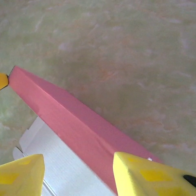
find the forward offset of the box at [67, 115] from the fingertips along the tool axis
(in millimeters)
72 millimeters
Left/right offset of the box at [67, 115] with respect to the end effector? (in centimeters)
Left by 1.1 centimeters
